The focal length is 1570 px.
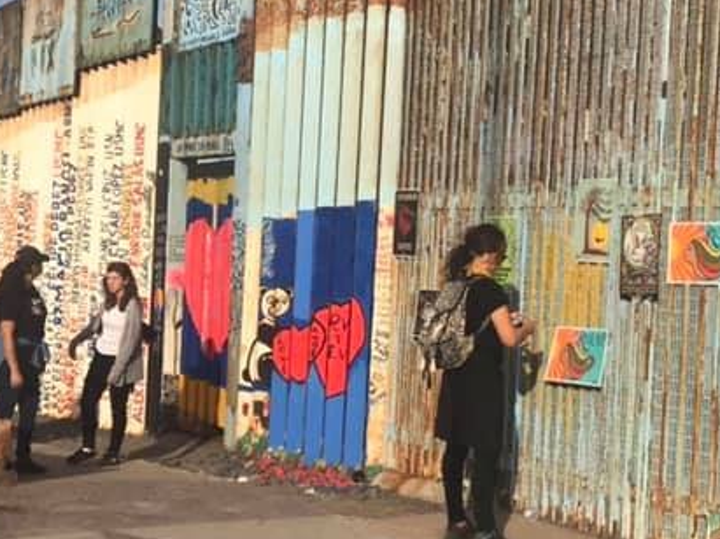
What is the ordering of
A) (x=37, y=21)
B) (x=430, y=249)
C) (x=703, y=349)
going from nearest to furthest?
(x=703, y=349) < (x=430, y=249) < (x=37, y=21)

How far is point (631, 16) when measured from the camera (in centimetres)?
871

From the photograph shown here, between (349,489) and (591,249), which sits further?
(349,489)

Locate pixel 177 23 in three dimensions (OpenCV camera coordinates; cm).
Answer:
(-171, -231, 1468)

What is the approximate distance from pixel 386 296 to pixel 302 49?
238 centimetres

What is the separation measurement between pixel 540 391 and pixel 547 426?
0.71 feet

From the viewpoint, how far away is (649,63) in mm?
8548

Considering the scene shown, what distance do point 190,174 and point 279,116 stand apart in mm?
2364

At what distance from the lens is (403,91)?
10880 mm

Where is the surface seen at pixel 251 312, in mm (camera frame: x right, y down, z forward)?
(-860, 338, 12489)

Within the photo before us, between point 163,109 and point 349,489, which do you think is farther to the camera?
point 163,109

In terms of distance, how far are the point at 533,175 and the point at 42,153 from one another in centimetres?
965

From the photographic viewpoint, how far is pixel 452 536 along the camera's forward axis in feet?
28.0

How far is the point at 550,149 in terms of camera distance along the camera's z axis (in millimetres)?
9333

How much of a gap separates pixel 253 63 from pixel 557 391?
4912 mm

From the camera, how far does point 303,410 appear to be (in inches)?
460

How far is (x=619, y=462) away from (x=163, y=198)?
7.04 m

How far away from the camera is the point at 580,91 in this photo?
29.8 feet

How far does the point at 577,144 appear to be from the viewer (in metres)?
9.09

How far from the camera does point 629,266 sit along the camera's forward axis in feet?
28.1

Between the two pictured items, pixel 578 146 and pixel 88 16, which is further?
pixel 88 16

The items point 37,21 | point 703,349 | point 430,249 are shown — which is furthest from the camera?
point 37,21

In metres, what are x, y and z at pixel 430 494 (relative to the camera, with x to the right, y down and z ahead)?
(0.45, 1.44, 10.14)
